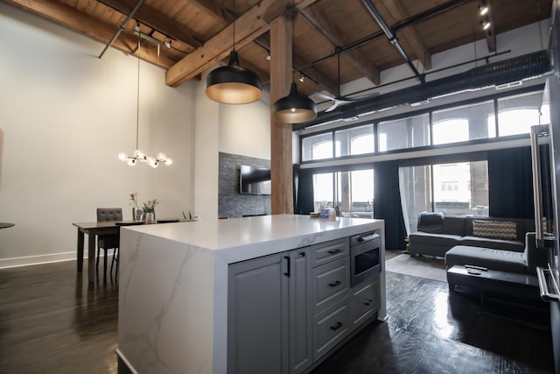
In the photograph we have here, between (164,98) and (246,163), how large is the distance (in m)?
2.52

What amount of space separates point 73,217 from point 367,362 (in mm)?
5341

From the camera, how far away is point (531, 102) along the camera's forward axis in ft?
15.6

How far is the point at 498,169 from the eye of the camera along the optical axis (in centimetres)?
499

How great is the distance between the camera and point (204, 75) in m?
6.47

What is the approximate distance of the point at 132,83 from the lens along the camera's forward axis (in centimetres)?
544

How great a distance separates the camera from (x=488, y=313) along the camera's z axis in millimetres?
2602

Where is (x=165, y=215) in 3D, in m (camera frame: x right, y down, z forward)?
(-2.71, 0.66, 5.91)

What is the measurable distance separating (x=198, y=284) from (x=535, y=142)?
2.27 metres

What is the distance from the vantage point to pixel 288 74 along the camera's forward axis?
3.38 meters

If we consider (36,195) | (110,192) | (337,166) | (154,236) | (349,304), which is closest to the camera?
(154,236)

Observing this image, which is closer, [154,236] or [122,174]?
[154,236]

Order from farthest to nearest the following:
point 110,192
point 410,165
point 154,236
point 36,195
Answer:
point 410,165
point 110,192
point 36,195
point 154,236

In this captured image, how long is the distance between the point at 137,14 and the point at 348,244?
16.9 ft

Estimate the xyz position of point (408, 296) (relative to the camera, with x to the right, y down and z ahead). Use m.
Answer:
(1.59, 1.36, 3.09)

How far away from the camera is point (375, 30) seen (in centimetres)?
469

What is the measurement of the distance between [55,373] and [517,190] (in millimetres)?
6963

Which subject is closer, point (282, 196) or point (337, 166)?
point (282, 196)

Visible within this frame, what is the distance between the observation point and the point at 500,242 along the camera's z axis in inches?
172

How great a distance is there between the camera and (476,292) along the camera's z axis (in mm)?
3172

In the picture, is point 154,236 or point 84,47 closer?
point 154,236

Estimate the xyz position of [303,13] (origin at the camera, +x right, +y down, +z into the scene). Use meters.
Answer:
(0.36, -2.66, 3.82)

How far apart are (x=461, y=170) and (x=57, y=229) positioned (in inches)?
338
